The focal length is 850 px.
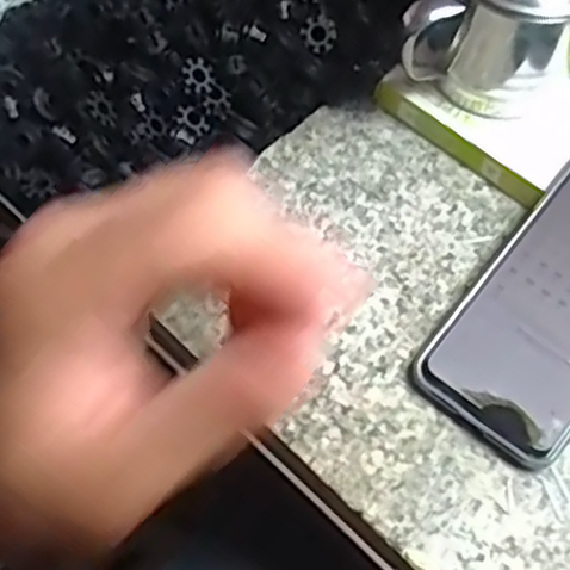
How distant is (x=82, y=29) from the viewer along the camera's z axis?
445mm

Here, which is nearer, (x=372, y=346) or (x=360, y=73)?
(x=372, y=346)

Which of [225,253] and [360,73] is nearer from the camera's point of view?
[225,253]

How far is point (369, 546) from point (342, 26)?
10.59 inches

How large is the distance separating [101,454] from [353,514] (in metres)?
0.201

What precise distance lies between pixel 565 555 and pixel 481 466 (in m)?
0.051

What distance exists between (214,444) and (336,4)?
1.068 ft

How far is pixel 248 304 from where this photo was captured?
0.188 m

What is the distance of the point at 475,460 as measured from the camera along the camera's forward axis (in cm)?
37.6

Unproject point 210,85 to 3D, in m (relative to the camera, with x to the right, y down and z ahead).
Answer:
(-0.039, -0.105, 0.451)

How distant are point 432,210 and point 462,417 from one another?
116mm

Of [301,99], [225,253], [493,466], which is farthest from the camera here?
[301,99]

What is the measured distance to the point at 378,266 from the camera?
0.423m

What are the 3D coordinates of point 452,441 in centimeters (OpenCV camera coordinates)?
(7.6, 7.1, 37.9)

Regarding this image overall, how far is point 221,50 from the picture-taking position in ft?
1.457

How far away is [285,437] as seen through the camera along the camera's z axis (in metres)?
0.379

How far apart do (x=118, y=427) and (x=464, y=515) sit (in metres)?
0.222

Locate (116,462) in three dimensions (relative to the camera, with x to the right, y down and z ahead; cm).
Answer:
(-3.7, 3.9, 18.9)

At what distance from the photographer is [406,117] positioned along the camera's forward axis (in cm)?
45.8

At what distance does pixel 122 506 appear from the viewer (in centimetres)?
19.2

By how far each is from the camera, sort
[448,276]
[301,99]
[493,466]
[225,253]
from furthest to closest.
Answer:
[301,99] → [448,276] → [493,466] → [225,253]

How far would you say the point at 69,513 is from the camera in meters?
0.190

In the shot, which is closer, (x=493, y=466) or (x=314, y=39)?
(x=493, y=466)
